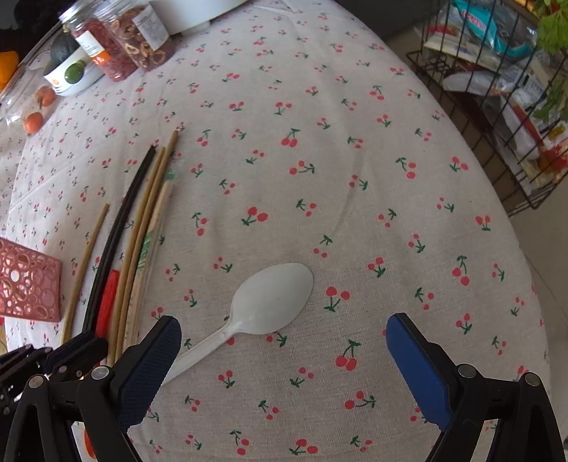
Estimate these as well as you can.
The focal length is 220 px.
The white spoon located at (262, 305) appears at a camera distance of 15.5 cm.
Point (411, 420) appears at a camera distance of 11.4 cm.
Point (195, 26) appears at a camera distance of 24.8 cm.
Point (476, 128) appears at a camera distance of 26.8 cm.
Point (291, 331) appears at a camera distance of 14.8 cm.
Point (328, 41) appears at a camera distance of 21.3 cm.
